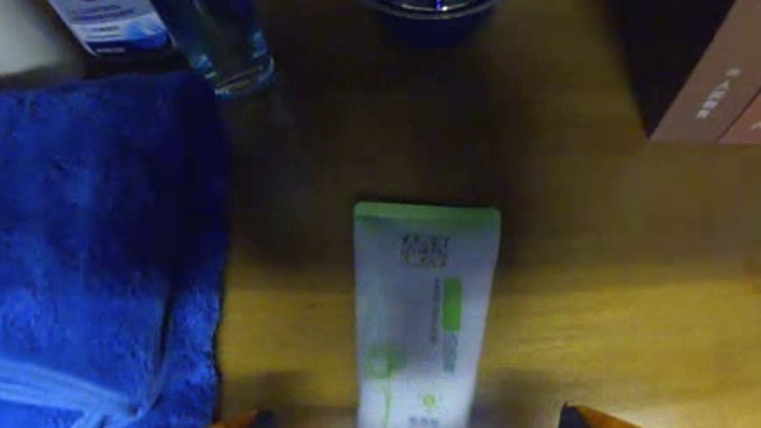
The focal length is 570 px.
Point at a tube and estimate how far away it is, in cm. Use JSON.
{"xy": [418, 364], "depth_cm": 17.9}
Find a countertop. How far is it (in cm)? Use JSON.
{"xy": [685, 273], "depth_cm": 21.0}
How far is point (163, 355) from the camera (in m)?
0.172
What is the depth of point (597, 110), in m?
0.245
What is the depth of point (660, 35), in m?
0.212
